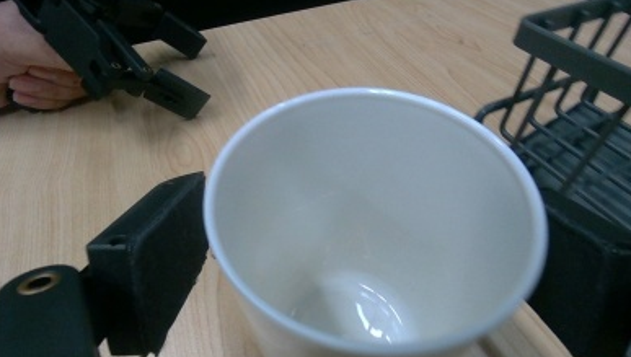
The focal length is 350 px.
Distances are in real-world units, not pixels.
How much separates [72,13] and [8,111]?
0.131 m

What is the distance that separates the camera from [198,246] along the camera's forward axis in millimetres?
86

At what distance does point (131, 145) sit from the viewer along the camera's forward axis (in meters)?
0.242

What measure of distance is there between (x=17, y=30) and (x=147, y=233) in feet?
0.768

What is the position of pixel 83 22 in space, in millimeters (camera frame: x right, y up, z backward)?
(-133, 90, -200)

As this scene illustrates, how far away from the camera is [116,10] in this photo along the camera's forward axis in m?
0.251

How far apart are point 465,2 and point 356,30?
0.150 metres

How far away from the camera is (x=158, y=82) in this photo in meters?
0.228

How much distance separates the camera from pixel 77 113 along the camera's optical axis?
268mm

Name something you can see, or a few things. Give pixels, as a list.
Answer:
- dark wire basket (592, 87)
- cup (374, 227)

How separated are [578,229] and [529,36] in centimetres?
9.2

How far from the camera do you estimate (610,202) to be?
171 mm

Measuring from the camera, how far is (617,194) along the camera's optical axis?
0.568 feet

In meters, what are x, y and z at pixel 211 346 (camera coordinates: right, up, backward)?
(-0.045, -0.073, -0.152)

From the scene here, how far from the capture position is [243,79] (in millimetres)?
299

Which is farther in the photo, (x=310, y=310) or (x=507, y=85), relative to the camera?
(x=507, y=85)

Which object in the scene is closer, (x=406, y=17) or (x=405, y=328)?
(x=405, y=328)

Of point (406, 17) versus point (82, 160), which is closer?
point (82, 160)
